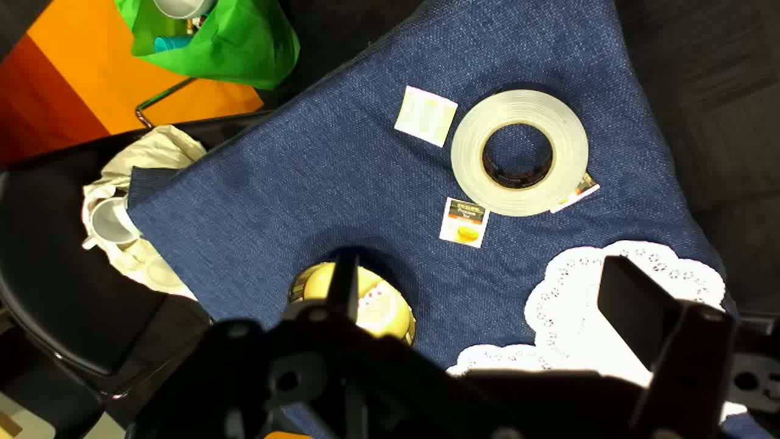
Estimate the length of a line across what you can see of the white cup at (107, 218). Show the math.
Physical span ≈ 8.3 cm
Opposite edges: (105, 199), (111, 243)
Span in the image = √((111 - 105)² + (243 - 199)²) = 44 px
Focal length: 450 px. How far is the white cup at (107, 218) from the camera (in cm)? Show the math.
Depth = focal length · physical span / span in the image = 450 · 8.3 / 44 = 84.9 cm
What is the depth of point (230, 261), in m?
0.72
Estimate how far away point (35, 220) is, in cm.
78.8
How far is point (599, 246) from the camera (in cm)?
56.8
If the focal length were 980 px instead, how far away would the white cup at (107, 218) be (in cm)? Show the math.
Depth = focal length · physical span / span in the image = 980 · 8.3 / 44 = 184.9 cm
